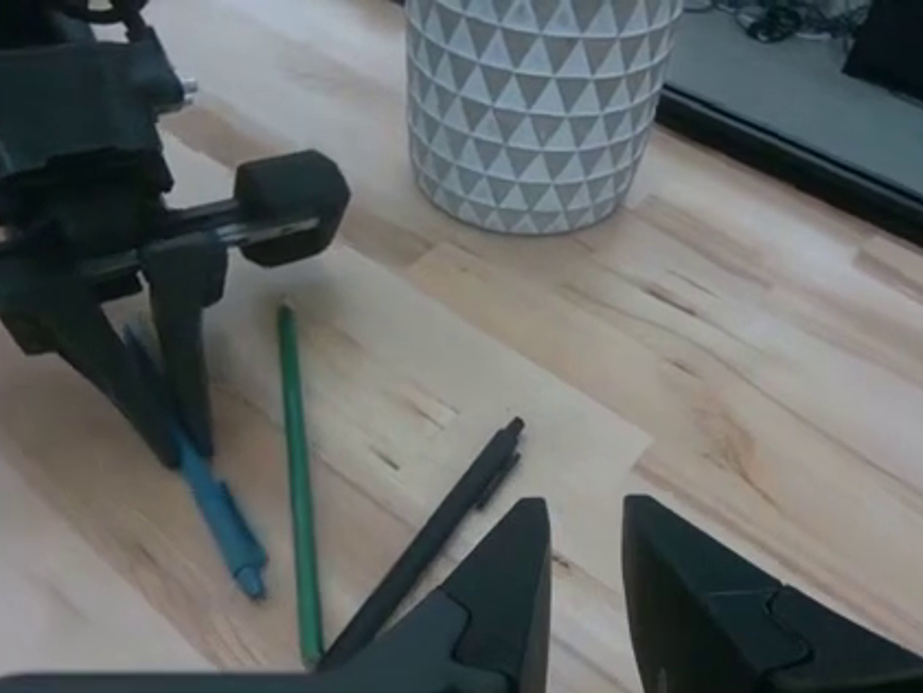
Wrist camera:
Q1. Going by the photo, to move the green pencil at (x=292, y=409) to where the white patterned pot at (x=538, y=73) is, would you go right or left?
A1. Right.

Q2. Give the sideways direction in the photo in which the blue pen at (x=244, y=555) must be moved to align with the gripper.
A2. Right.

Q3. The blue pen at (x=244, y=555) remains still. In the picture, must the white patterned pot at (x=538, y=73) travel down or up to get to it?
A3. Down.

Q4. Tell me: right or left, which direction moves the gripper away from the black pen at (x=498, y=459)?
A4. Right.

